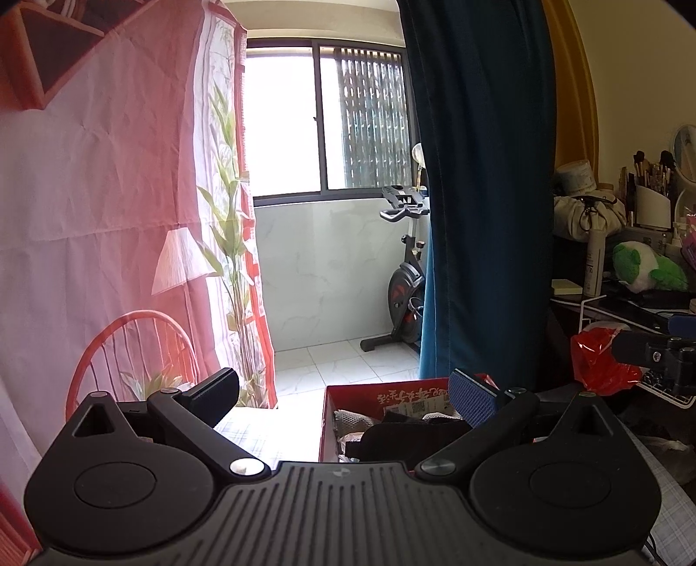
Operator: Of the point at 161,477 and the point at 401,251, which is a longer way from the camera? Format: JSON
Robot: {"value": "point at 401,251"}
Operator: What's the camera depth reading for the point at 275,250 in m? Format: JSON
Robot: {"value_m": 2.14}
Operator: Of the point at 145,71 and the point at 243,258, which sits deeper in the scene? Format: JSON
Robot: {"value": "point at 243,258"}
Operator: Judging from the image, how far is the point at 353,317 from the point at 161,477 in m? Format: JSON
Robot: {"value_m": 2.34}
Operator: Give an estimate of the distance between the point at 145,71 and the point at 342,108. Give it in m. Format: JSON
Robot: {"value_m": 1.99}
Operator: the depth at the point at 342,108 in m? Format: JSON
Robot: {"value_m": 2.15}
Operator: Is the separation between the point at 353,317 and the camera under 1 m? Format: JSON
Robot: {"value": false}
